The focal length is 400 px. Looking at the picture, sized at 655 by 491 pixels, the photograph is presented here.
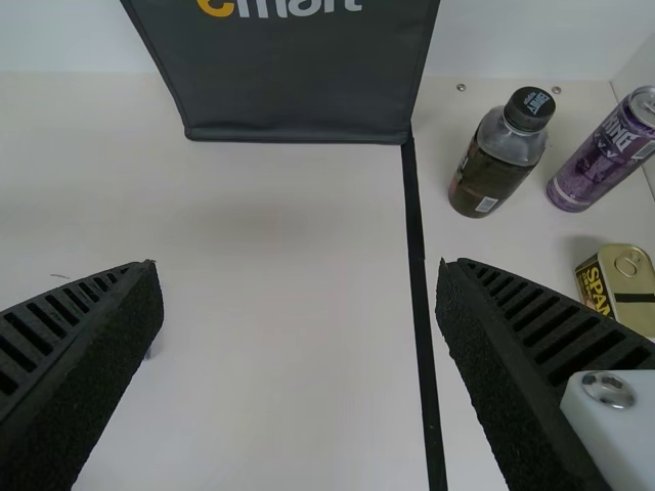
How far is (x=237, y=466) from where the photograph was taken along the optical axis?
0.38 m

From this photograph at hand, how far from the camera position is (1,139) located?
540 millimetres

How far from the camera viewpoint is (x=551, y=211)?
0.50 metres

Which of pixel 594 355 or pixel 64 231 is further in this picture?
pixel 64 231

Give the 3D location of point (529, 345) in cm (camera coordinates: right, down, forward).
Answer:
(4.1, 2.0, 8.0)

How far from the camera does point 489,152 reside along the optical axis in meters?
0.40

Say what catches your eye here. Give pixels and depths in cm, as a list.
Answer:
- yellow tin [619, 286]: 41.3 cm
- dark bottle [498, 153]: 39.0 cm
- purple can [609, 153]: 41.1 cm

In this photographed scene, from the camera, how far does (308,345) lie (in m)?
0.43

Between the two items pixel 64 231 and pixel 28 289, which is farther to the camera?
pixel 64 231

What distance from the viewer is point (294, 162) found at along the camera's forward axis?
52.9 centimetres

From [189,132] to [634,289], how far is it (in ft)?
1.81

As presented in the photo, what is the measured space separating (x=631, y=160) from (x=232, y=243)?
1.429 ft

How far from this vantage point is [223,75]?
447mm

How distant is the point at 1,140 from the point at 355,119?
479 mm

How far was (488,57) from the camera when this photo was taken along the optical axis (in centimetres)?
57.3

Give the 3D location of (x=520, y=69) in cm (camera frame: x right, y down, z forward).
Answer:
(28.4, -26.1, 58.9)

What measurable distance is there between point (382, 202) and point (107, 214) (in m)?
0.34

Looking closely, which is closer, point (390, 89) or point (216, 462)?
point (216, 462)
